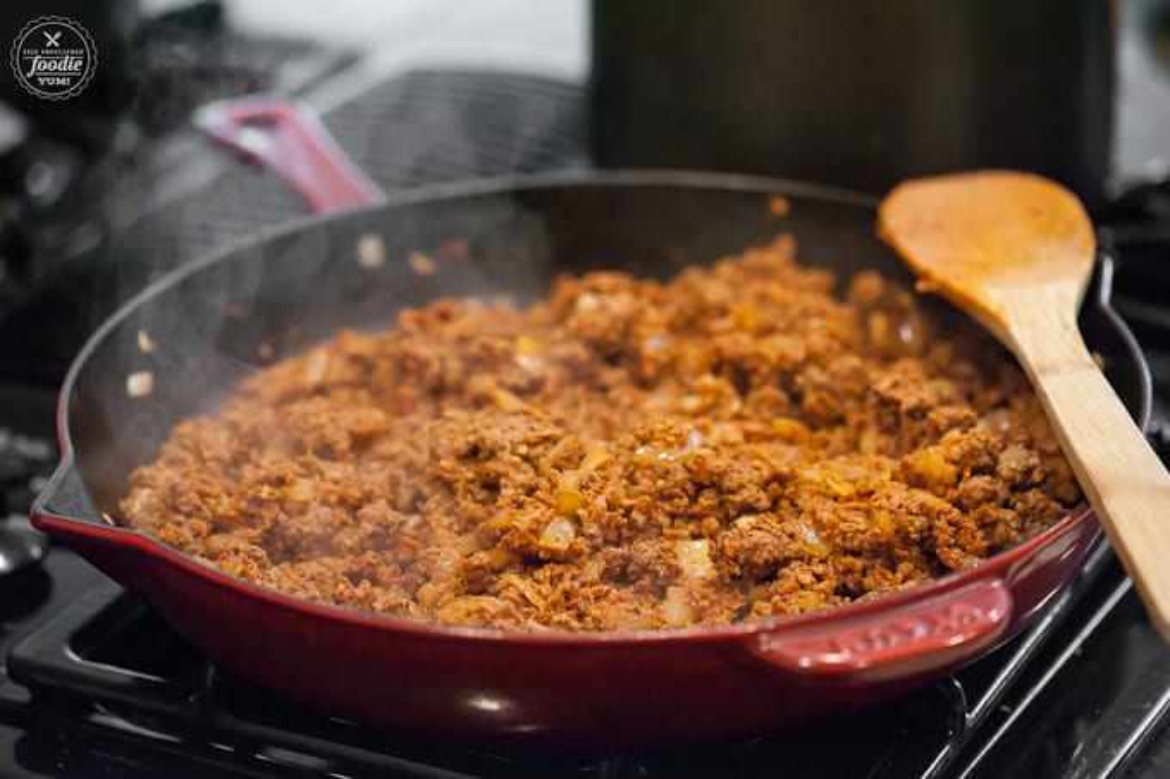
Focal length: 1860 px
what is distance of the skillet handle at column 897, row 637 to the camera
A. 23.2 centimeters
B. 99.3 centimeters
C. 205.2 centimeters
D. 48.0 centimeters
D.
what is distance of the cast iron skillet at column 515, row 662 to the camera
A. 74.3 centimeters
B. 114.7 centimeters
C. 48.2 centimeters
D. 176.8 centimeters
C.
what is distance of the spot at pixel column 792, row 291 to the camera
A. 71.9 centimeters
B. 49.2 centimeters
A.
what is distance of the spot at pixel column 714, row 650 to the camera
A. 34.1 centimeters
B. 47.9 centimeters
B.
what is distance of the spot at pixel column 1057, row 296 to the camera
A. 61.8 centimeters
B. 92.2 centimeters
A.
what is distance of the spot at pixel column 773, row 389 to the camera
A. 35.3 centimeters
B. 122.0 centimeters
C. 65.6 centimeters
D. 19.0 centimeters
C.
